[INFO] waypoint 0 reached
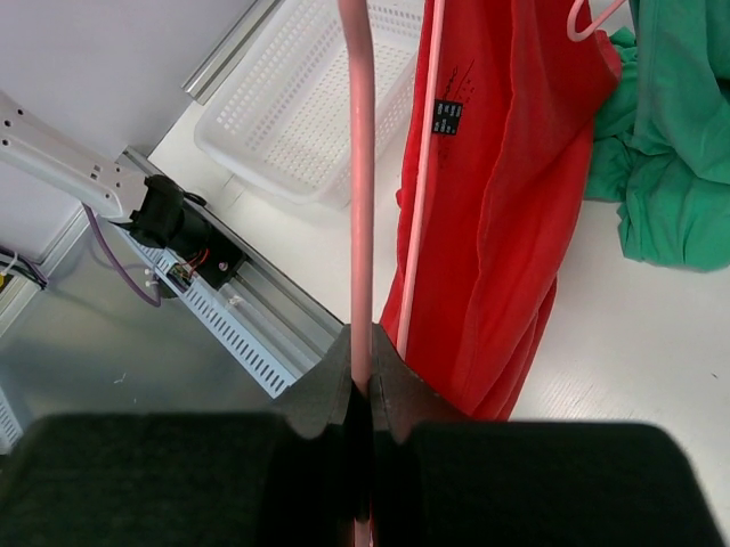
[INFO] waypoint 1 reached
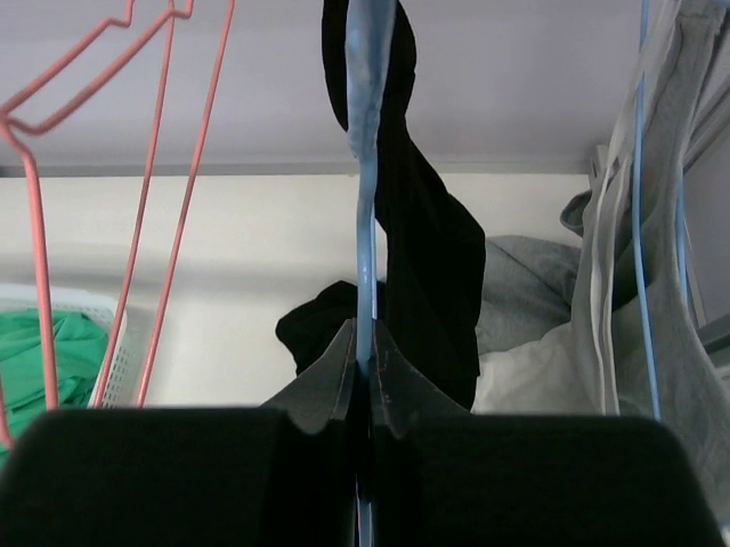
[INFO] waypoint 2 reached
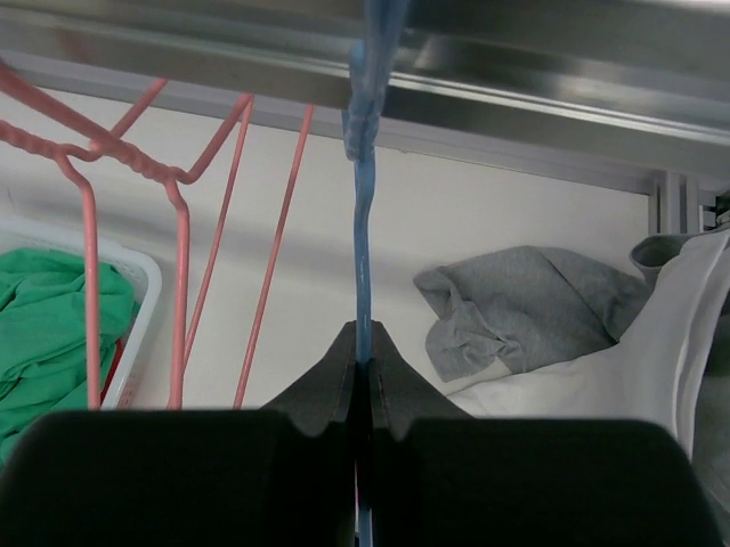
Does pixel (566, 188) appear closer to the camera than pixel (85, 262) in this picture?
No.
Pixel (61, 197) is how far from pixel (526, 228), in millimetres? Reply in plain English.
The distance from pixel (526, 228) to pixel (61, 197) is 633 mm.
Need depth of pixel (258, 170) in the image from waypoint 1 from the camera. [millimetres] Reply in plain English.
The distance between the lens and pixel (258, 170) in the image from waypoint 1 is 687 mm.
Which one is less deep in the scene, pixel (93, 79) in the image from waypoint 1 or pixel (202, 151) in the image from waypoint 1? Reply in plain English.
When pixel (93, 79) in the image from waypoint 1 and pixel (202, 151) in the image from waypoint 1 are compared by distance to the camera, the closer is pixel (93, 79) in the image from waypoint 1.
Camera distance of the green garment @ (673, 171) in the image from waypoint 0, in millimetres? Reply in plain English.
The camera sees the green garment @ (673, 171) in the image from waypoint 0 at a depth of 425 mm.
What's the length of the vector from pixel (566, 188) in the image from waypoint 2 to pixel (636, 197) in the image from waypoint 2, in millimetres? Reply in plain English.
The 3D distance between pixel (566, 188) in the image from waypoint 2 and pixel (636, 197) in the image from waypoint 2 comes to 93 mm.
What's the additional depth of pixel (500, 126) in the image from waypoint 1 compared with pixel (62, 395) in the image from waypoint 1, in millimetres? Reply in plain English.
From the viewpoint, pixel (500, 126) in the image from waypoint 1 is farther than pixel (62, 395) in the image from waypoint 1 by approximately 116 mm.
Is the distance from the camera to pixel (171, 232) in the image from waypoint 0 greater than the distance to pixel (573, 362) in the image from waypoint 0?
Yes.
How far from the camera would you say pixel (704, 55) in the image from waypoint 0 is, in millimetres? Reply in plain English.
Along the camera's viewing axis, pixel (704, 55) in the image from waypoint 0 is 277 mm out.
